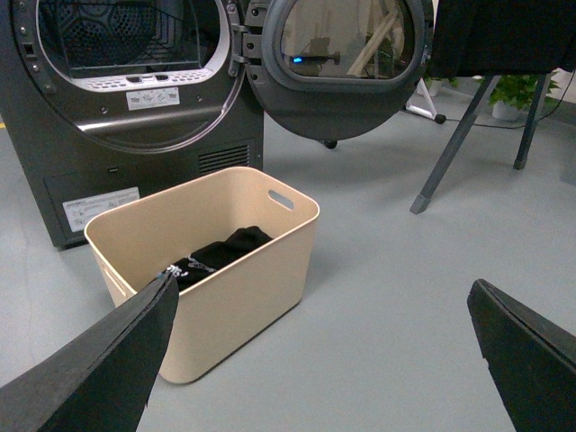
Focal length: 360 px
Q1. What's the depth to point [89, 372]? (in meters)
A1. 0.064

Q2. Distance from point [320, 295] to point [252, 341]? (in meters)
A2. 0.204

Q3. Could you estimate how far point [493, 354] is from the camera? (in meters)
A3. 0.090

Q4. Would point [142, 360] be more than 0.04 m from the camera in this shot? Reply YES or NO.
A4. YES

